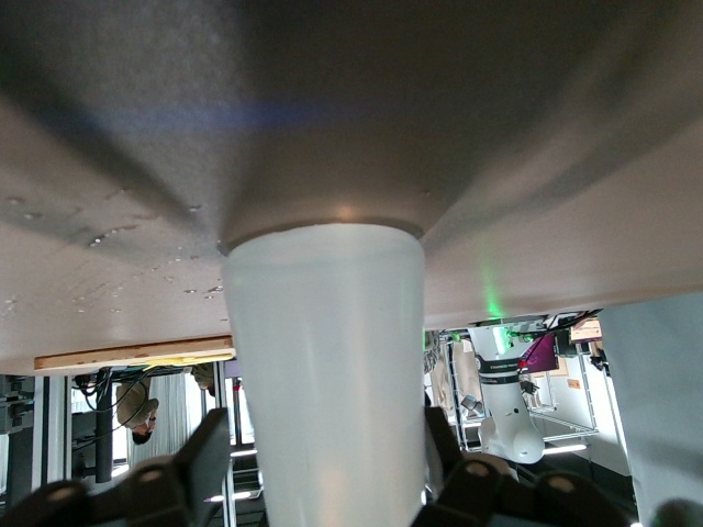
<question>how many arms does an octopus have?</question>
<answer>Eight arms</answer>
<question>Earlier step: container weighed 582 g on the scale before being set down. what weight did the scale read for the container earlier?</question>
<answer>582 g</answer>
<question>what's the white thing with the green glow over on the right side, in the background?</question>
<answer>It's a white robot arm.</answer>
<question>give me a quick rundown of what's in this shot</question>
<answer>An upside-down view of a whitish translucent cup on a tabletop between dark gripper fingers, with a white robot arm and a person in the background.</answer>
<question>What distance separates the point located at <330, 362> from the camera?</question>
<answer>roughly 11.9 centimeters</answer>
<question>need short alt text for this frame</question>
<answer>Inverted wrist-camera view of a frosted cup between a gripper's black fingers.</answer>
